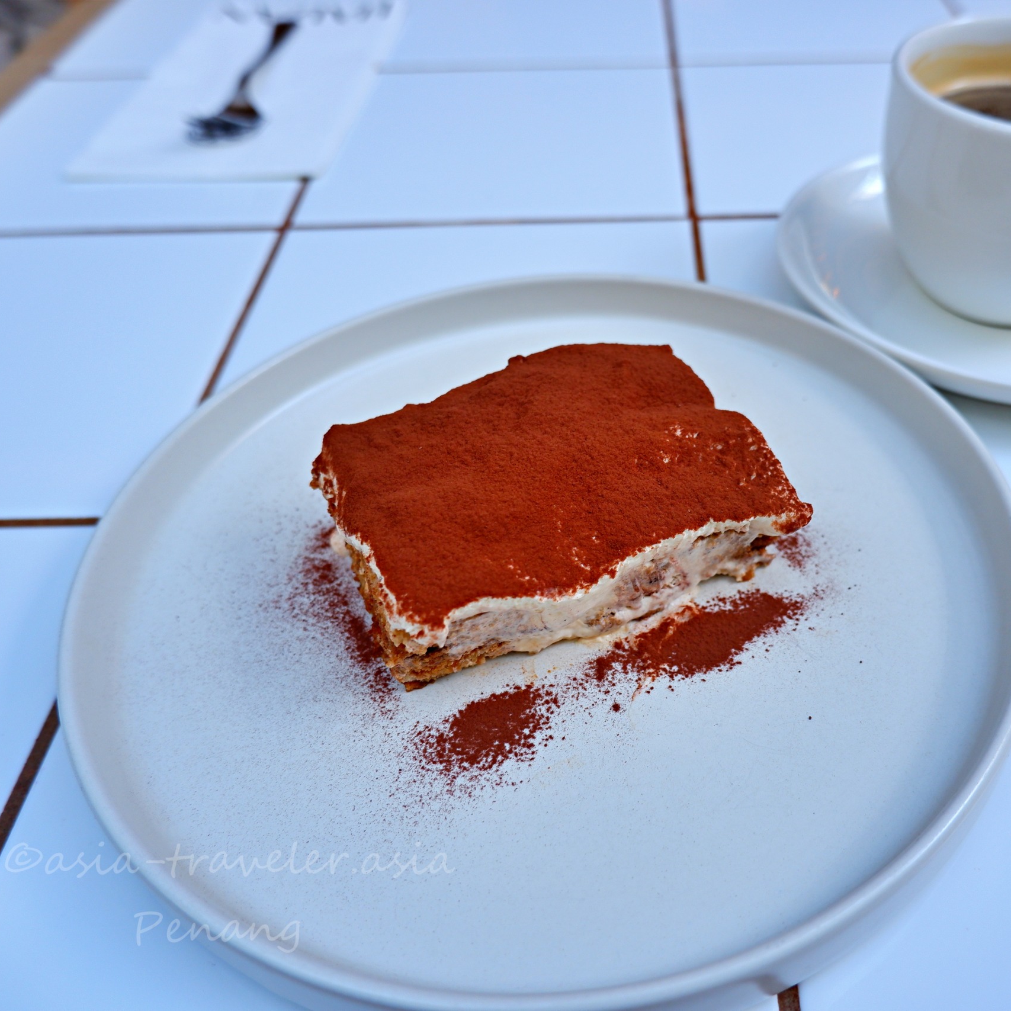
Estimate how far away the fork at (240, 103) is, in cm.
45.7
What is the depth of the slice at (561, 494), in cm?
23.1
